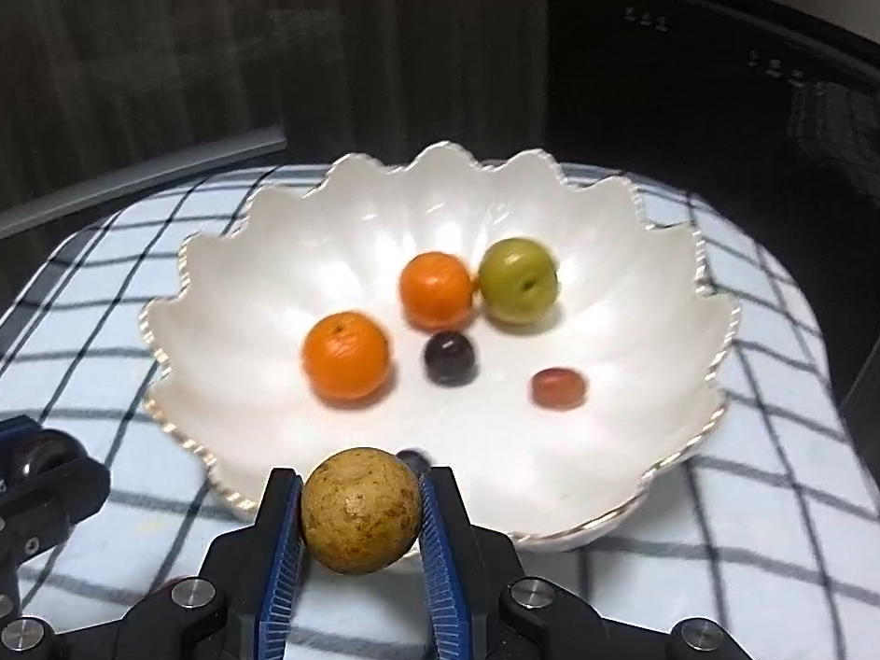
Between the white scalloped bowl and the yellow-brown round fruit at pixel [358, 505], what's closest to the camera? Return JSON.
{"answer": "yellow-brown round fruit"}
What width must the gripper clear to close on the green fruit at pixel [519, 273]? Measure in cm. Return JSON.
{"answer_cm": 4.4}
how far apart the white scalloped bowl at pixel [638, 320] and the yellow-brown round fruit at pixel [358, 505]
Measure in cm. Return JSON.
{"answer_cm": 23.5}
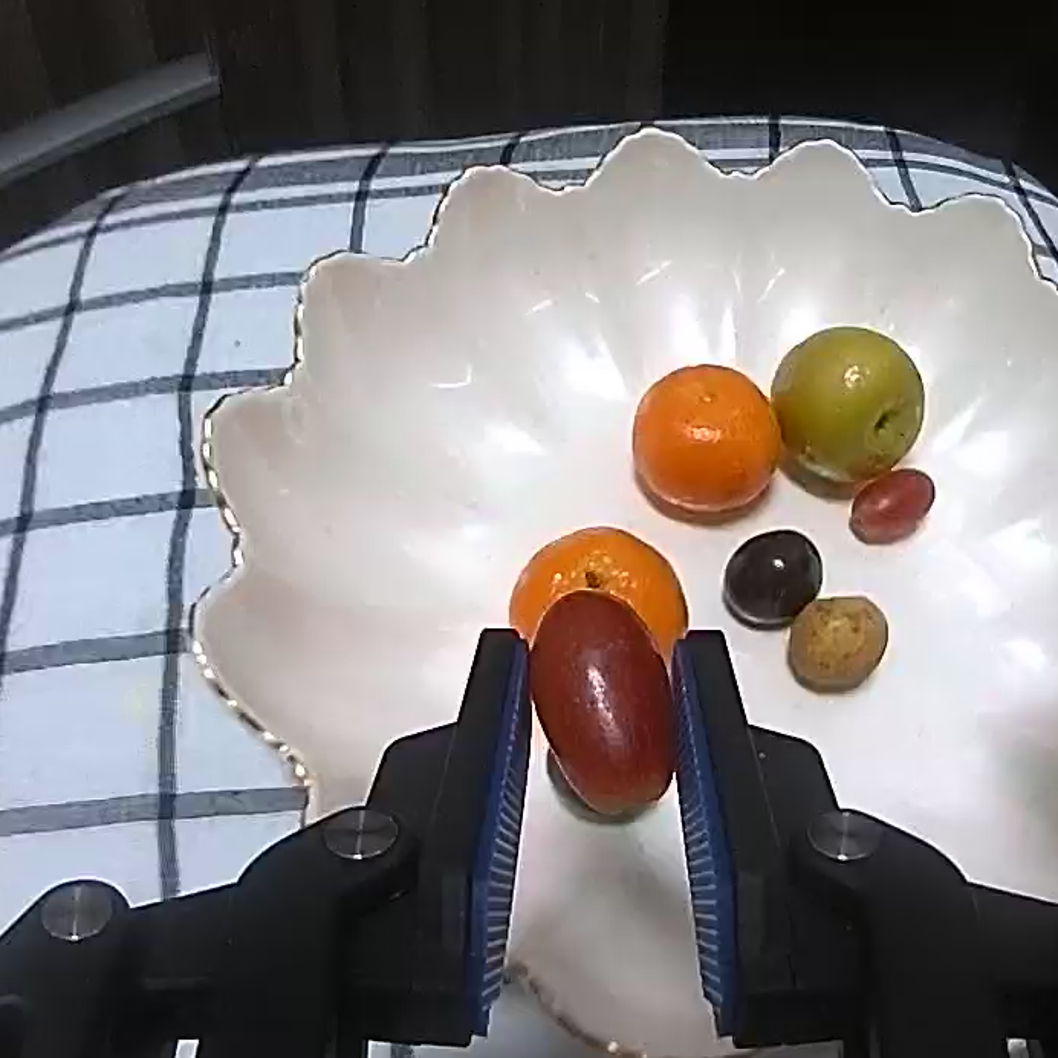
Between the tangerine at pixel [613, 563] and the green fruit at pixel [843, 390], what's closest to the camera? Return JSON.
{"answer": "tangerine"}
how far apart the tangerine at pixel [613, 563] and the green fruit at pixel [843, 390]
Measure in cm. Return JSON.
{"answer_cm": 8.9}
